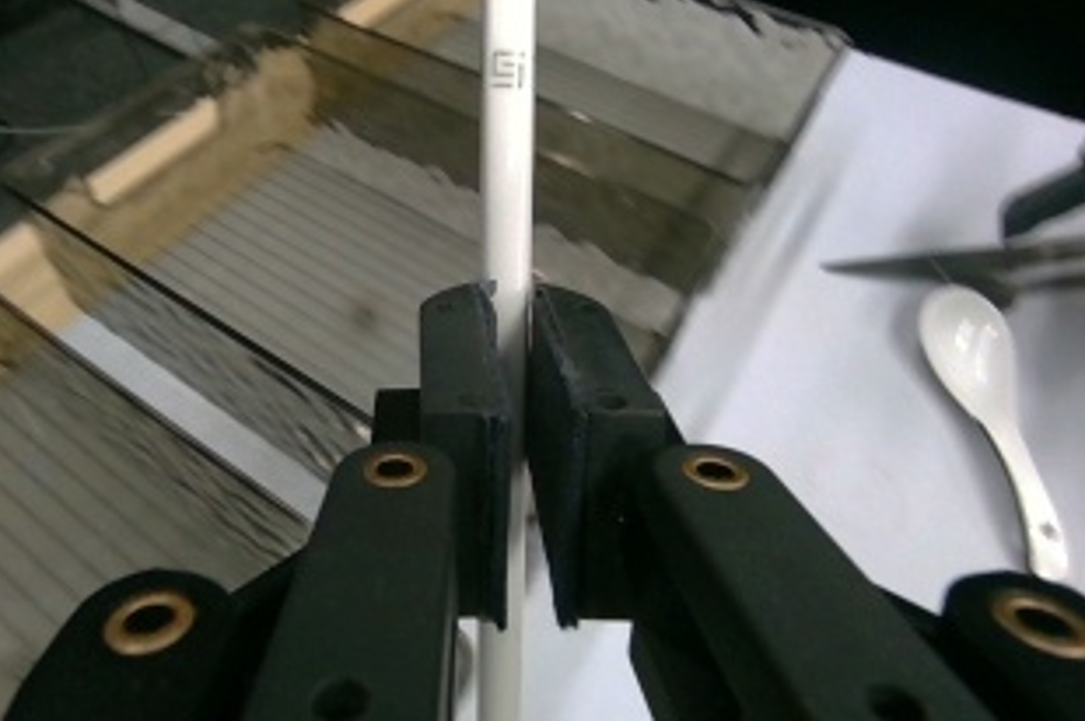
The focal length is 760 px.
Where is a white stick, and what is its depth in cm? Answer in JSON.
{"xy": [505, 187], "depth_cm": 11.4}
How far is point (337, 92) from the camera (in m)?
0.405
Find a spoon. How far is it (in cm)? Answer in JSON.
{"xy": [964, 327], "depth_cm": 34.5}
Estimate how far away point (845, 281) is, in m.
0.385
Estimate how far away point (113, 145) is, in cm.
35.3
